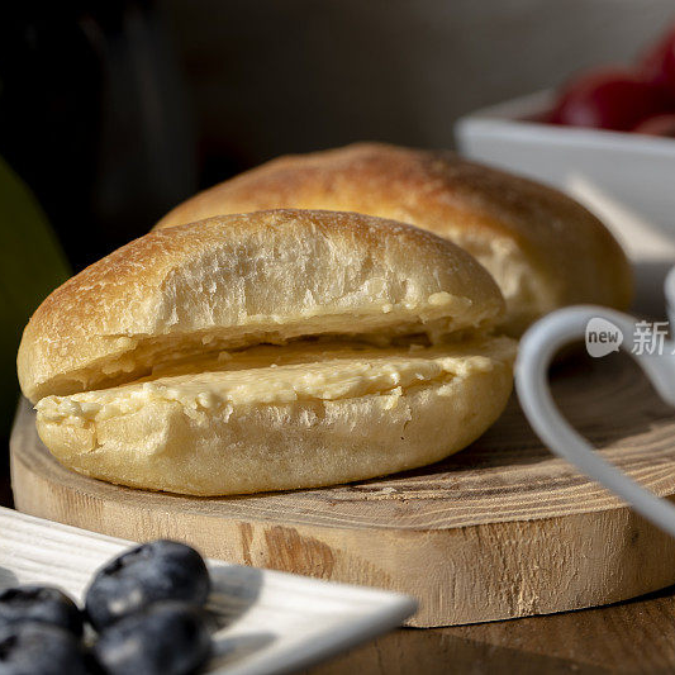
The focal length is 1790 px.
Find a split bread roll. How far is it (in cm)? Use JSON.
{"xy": [269, 355], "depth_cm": 40.1}
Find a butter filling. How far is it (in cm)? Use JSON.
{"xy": [286, 379], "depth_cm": 38.5}
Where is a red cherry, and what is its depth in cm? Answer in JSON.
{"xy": [608, 100], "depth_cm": 53.1}
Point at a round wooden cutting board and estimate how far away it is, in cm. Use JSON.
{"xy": [437, 513], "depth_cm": 36.6}
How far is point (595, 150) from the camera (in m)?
0.516
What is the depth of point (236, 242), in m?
0.386
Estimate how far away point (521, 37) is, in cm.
68.4
